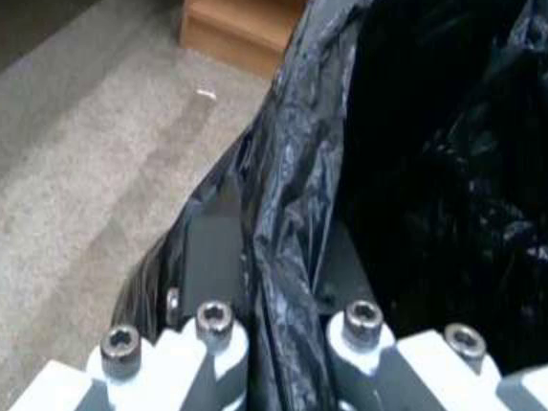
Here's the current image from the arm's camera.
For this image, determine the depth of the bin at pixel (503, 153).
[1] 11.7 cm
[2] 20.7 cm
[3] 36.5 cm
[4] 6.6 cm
2
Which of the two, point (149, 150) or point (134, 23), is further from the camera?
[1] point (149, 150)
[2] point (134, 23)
2
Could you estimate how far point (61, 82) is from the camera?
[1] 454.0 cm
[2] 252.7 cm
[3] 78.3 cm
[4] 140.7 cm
3
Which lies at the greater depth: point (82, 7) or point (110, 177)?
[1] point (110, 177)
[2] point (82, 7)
2
